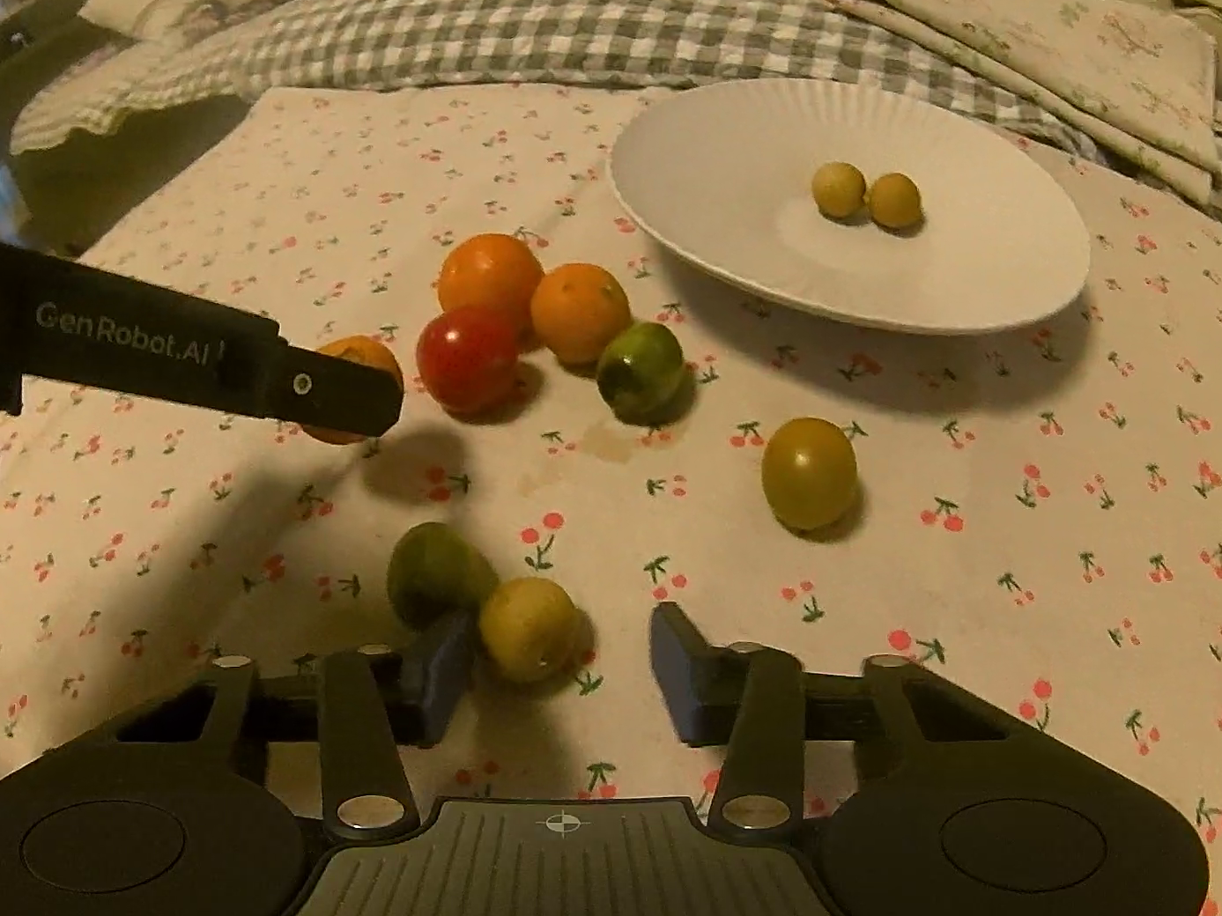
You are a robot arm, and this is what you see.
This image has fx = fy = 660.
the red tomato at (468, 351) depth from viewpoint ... 21.6 cm
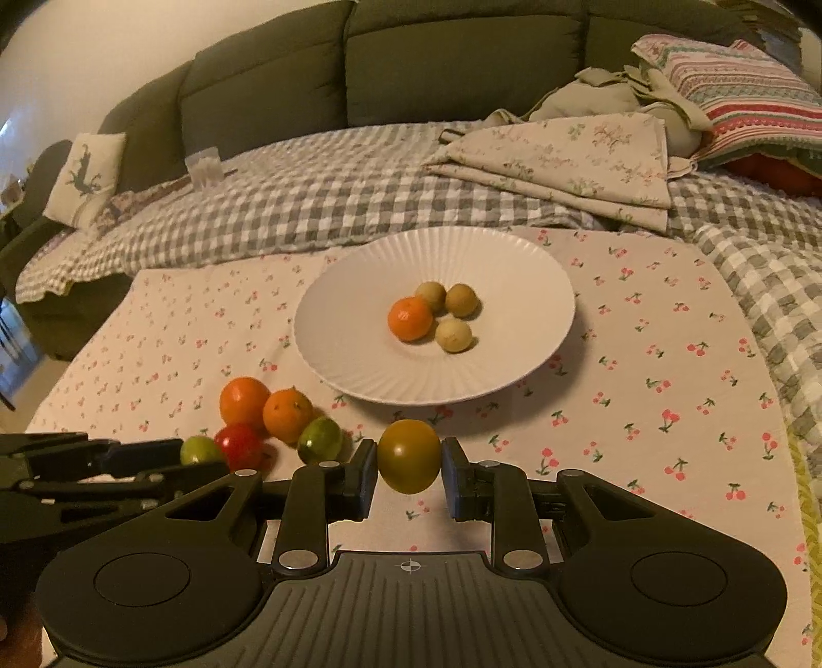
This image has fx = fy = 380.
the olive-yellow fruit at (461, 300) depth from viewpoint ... 30.3 cm
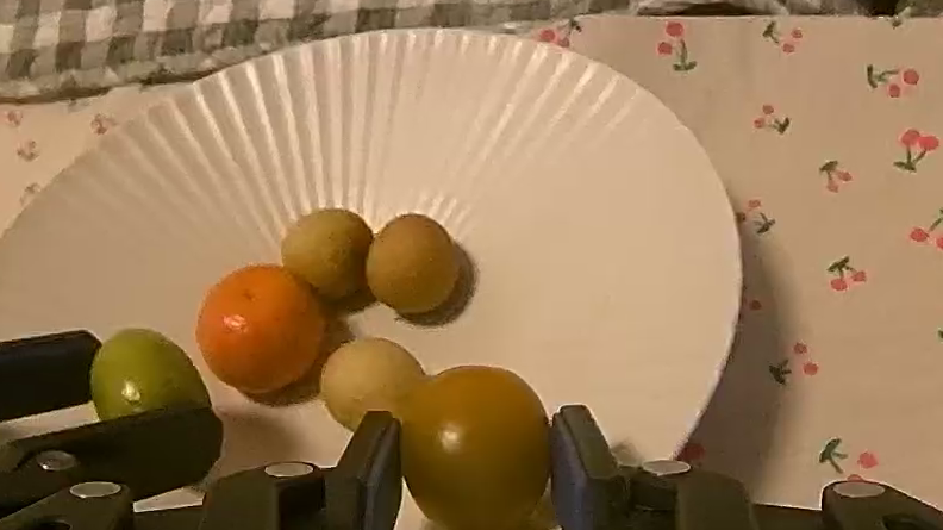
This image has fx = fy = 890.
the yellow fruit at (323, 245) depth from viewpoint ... 24.8 cm
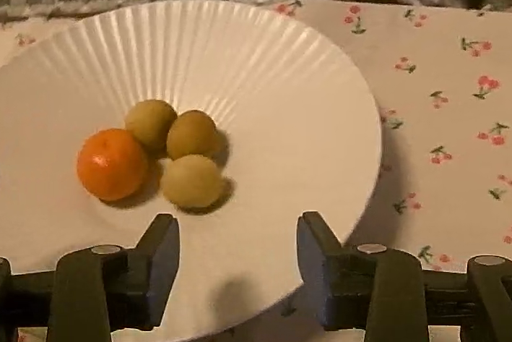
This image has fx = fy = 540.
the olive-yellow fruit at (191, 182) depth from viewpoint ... 23.9 cm
